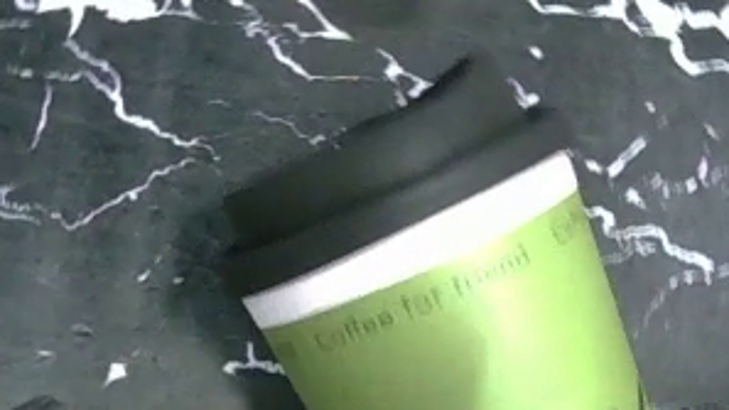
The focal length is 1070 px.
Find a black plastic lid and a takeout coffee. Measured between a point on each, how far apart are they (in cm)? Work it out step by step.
Black plastic lid: at (445, 148), depth ≈ 21.0 cm
Takeout coffee: at (416, 273), depth ≈ 20.7 cm
Gap in the image plane ≈ 2.5 cm
Depth gap = 21.0 − 20.7 = 0.3 cm
Straight-line distance = √(gap in the image plane² + depth gap²) = √(2.5² + 0.3²) = 2.5 cm
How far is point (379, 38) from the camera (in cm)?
30.3
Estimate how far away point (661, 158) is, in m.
0.323
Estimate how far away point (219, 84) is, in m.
0.287
